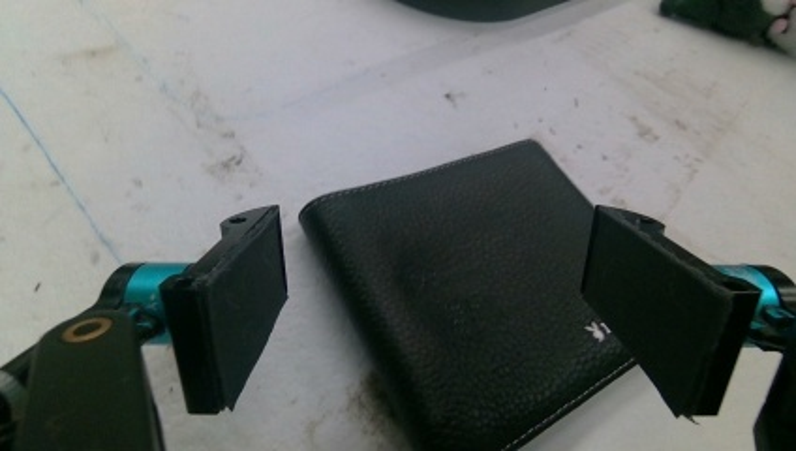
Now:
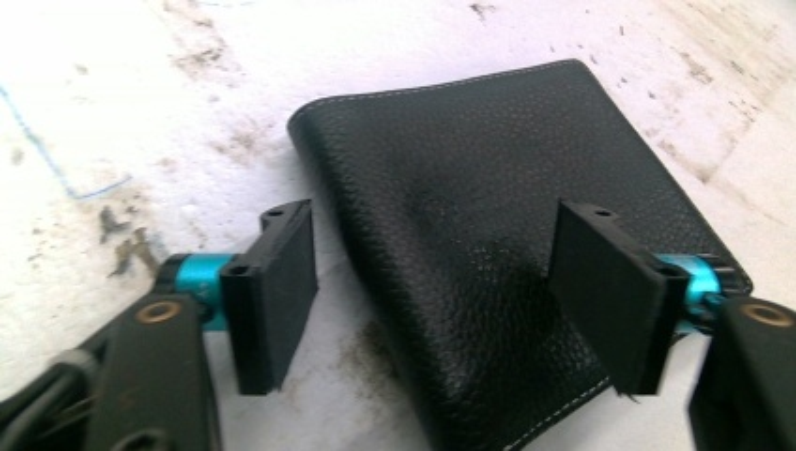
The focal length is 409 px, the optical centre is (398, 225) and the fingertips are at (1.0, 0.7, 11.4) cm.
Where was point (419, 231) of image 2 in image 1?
[405, 295]
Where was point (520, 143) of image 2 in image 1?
[486, 216]
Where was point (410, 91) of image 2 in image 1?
[394, 180]
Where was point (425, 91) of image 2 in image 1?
[406, 179]
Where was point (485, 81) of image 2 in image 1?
[454, 166]
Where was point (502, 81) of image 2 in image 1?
[468, 165]
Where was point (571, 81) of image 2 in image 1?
[526, 159]
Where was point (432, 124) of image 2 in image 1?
[413, 207]
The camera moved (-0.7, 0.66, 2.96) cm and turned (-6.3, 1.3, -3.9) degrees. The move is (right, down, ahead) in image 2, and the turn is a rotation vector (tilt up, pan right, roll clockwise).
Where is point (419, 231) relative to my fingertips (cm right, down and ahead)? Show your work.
Match in image 1: (405, 295)
Lens distortion: small
Without the rotation = (405, 295) rotated by (6.3, -1.3, 3.9) degrees = (392, 249)
Disparity in x = 392 - 419 = -27 px
Pixels from centre = 392 - 398 = -6 px
Depth = (focal length × move right - pixels from centre × move ahead) / disparity = (409 × (-0.7) - (-6) × 2.96) / (-27) = (-286.3 - (-17.76)) / (-27) = -268.54 / (-27) = 9.9 cm
Right of the camera = (x - centre x) × depth / focal length = (419 - 398) × 9.9 / 409 = 0.5 cm
Down from the camera = (y - centre y) × depth / focal length = (231 - 225) × 9.9 / 409 = 0.1 cm
Offset = (right, down, depth) - fingertips = (0.5, 0.1, 9.9) - (1.0, 0.7, 11.4) = (-0.5, -0.6, -1.5) cm
Between the fingers? maybe
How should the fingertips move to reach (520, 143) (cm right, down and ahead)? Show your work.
Match in image 1: (486, 216)
Lens distortion: small
Without the rotation = (486, 216) rotated by (6.3, -1.3, 3.9) degrees = (479, 177)
Disparity in x = 479 - 520 = -41 px
Pixels from centre = 479 - 398 = 81 px
Depth = (focal length × move right - pixels from centre × move ahead) / disparity = (409 × (-0.7) - 81 × 2.96) / (-41) = (-286.3 - 239.76) / (-41) = -526.06 / (-41) = 12.8 cm
Right of the camera = (x - centre x) × depth / focal length = (520 - 398) × 12.8 / 409 = 3.8 cm
Down from the camera = (y - centre y) × depth / focal length = (143 - 225) × 12.8 / 409 = -2.6 cm
Offset = (right, down, depth) - fingertips = (3.8, -2.6, 12.8) - (1.0, 0.7, 11.4) = (2.8, -3.3, 1.4) cm
Between the fingers? no
